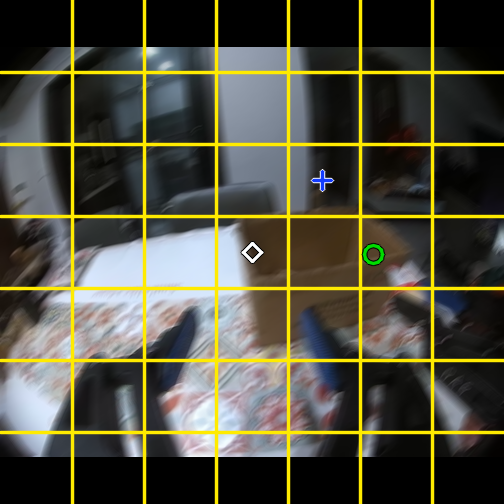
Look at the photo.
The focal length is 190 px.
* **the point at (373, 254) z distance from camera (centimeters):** 29.8
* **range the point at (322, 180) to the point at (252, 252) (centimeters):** 349.0
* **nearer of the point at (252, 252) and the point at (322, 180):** point at (252, 252)
